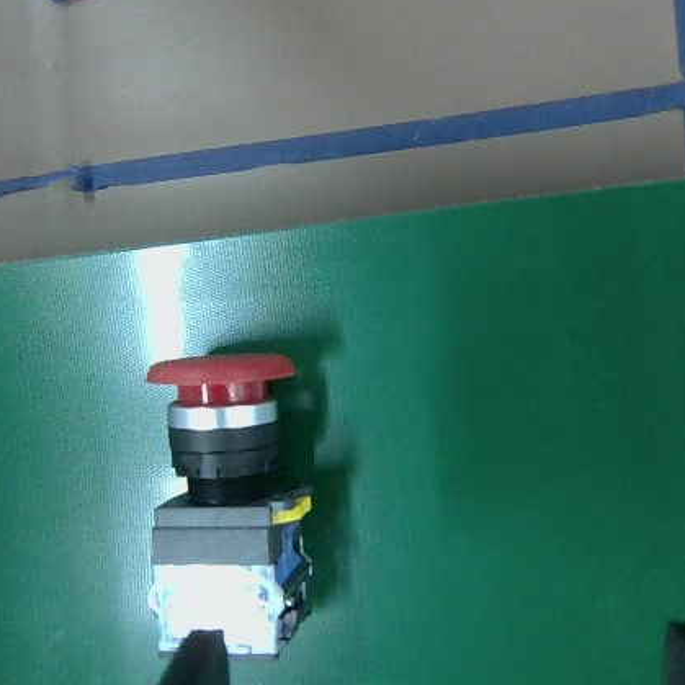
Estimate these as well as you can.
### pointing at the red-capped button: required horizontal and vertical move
Shift 5.4 cm to the left and 5.2 cm up.

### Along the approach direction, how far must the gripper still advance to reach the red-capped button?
That'd be 4.6 cm.

